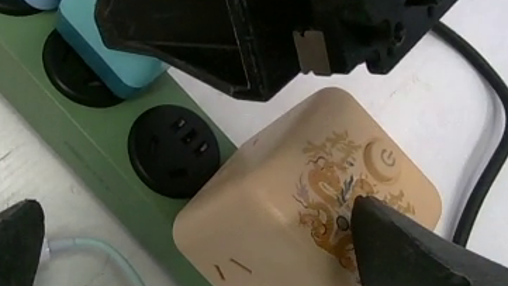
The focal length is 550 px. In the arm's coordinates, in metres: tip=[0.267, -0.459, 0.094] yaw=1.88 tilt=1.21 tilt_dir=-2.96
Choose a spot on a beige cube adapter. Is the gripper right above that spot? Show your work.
Beige cube adapter: at (311, 213)
Where the gripper would land: (182, 218)
Gap right in the image ~ 0.026 m
Gap up in the image ~ -0.002 m
Image right, in the arm's axes = (cos(yaw), sin(yaw)) = (cos(1.88), sin(1.88)) = (-0.304, 0.953)
Image up, in the arm's axes = (-sin(yaw), cos(yaw)) = (-0.953, -0.304)
Move = gap right * image right + gap up * image up = 0.026 * (-0.304, 0.953) + (-0.002) * (-0.953, -0.304) = (-0.006, 0.025) m
New position = tip + move = (0.267, -0.459) + (-0.006, 0.025) = (0.261, -0.434) m
Distance to move = sqrt((-0.006)**2 + 0.025**2) = 0.026 m
Lined up (within 0.02 m)? 0.026 >= 0.02, so no
